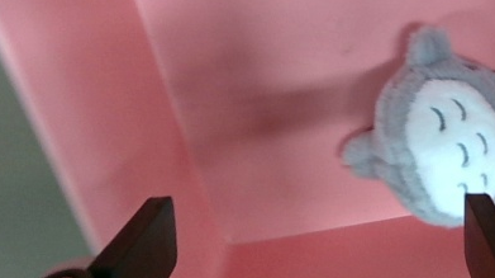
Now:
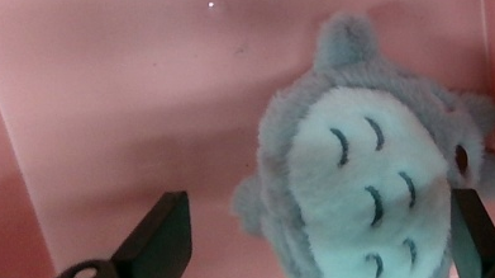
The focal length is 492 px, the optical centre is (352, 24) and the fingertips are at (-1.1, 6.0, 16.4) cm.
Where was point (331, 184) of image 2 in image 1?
[437, 142]
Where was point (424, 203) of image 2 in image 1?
[492, 151]
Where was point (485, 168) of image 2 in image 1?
out of view
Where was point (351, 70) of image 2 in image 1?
[438, 67]
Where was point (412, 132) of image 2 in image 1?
[482, 107]
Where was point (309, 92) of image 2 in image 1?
[413, 84]
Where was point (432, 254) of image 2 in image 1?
out of view
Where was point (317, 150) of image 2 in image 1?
[425, 122]
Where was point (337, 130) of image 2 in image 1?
[436, 108]
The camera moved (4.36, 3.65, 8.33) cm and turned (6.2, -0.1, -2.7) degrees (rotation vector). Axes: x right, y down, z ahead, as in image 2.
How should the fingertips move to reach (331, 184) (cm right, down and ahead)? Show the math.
Same point in image 1: (437, 142)
Lens distortion: small
With the camera's turn undone = (437, 142) rotated by (-6.2, 0.1, 2.7) degrees = (434, 204)
Shift in x = 434 − 331 = 103 px
Pixels from centre = 434 − 352 = 82 px
Depth = (focal length × move right − pixels from centre × move ahead) ÷ shift = (492 × 4.36 − 82 × 8.33) ÷ 103 = (2145.12 − 683.06) ÷ 103 = 1462.06 ÷ 103 = 14.2 cm
Right of the camera = (x − centre x) × depth ÷ focal length = (331 − 352) × 14.2 ÷ 492 = -0.6 cm
Down from the camera = (y − centre y) × depth ÷ focal length = (184 − 24) × 14.2 ÷ 492 = 4.6 cm
From the fingertips = (right, down, depth) − fingertips = (-0.6, 4.6, 14.2) − (-1.1, 6.0, 16.4) = (0.5, -1.4, -2.2) cm
Would the fingertips close on that exact spot? maybe
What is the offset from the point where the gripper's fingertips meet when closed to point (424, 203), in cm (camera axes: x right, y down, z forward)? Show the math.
Same point in image 1: (492, 151)
Lens distortion: small
With the camera's turn undone = (492, 151) rotated by (-6.2, 0.1, 2.7) degrees = (490, 217)
Shift in x = 490 − 424 = 66 px
Pixels from centre = 490 − 352 = 138 px
Depth = (focal length × move right − pixels from centre × move ahead) ÷ shift = (492 × 4.36 − 138 × 8.33) ÷ 66 = (2145.12 − 1149.54) ÷ 66 = 995.58 ÷ 66 = 15.1 cm
Right of the camera = (x − centre x) × depth ÷ focal length = (424 − 352) × 15.1 ÷ 492 = 2.2 cm
Down from the camera = (y − centre y) × depth ÷ focal length = (203 − 24) × 15.1 ÷ 492 = 5.5 cm
From the fingertips = (right, down, depth) − fingertips = (2.2, 5.5, 15.1) − (-1.1, 6.0, 16.4) = (3.3, -0.5, -1.3) cm
Would the fingertips close on that exact spot? maybe
